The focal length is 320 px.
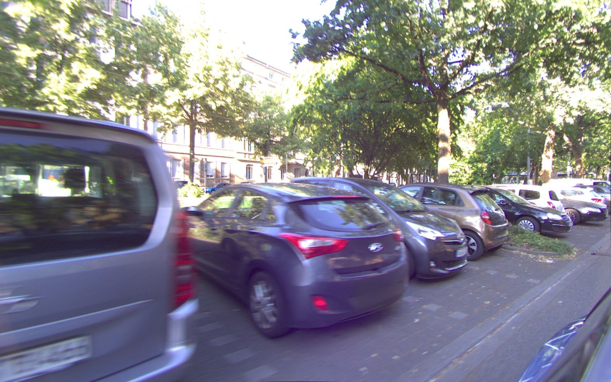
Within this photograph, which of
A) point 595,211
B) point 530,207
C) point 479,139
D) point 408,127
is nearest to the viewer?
point 530,207

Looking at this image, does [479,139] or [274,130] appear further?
[479,139]

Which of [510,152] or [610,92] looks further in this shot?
[510,152]

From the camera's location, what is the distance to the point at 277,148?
32.8 m

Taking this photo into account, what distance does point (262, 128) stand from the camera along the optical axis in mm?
32959

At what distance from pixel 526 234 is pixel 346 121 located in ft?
28.6

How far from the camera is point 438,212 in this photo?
18.6 ft

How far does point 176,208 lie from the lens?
6.26ft

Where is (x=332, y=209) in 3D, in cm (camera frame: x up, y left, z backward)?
(-23, -33, -340)

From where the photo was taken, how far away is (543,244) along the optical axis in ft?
24.5

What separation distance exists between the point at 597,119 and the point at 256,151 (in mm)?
32836

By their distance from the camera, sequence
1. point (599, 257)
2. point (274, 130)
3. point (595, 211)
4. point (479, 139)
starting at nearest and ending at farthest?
point (599, 257) < point (595, 211) < point (274, 130) < point (479, 139)

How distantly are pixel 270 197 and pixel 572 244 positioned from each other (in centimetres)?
830

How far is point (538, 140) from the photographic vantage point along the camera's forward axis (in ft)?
97.2

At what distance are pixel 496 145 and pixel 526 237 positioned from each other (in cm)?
3034

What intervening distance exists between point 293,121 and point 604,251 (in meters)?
13.5

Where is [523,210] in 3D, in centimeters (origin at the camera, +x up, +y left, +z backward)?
(-69, -685, -973)

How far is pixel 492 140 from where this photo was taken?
3745 cm

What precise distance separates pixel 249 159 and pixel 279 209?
4224cm

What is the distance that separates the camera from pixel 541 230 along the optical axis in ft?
31.0

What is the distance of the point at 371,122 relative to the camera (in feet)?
61.9

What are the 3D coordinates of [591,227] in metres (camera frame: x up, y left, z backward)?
(-1.43, -10.75, -11.70)

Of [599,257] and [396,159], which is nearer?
[599,257]
